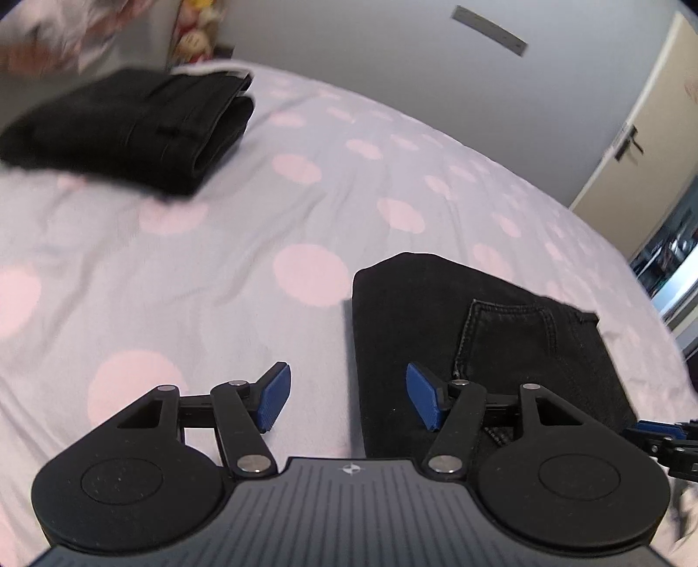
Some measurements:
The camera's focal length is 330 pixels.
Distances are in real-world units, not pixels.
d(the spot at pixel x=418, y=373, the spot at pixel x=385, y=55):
66.1 in.
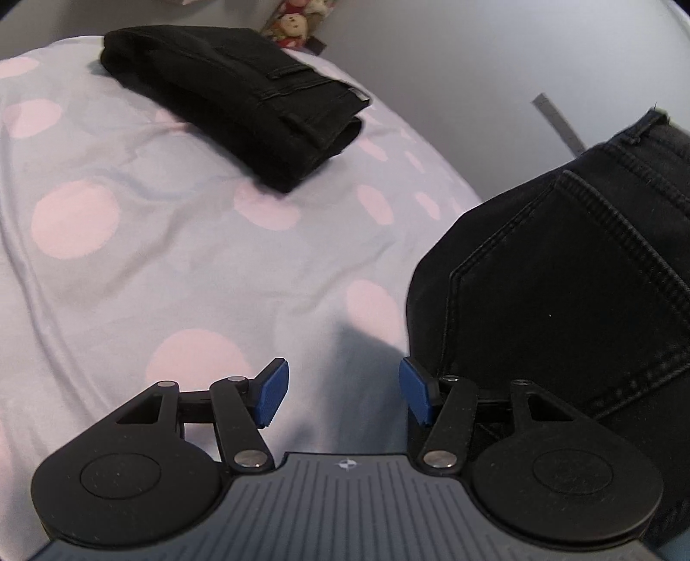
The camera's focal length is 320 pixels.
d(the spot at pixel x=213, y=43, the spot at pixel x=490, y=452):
16.6 in.
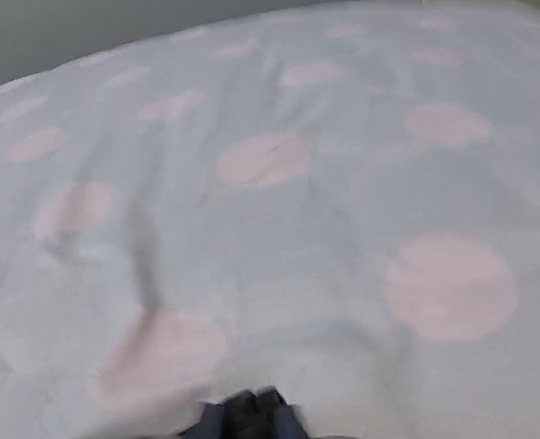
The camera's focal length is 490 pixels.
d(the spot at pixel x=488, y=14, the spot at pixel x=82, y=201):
28.9 in.
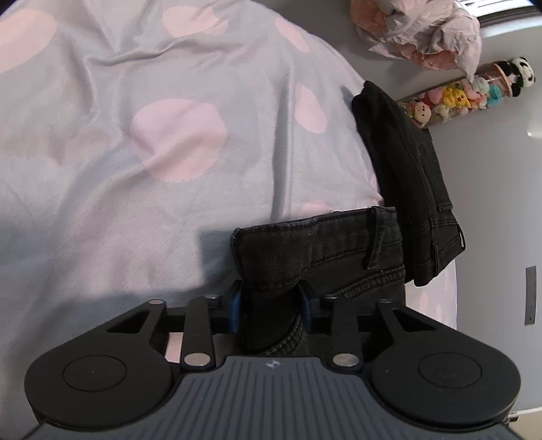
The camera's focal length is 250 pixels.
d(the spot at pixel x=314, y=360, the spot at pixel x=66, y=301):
4.9 in.
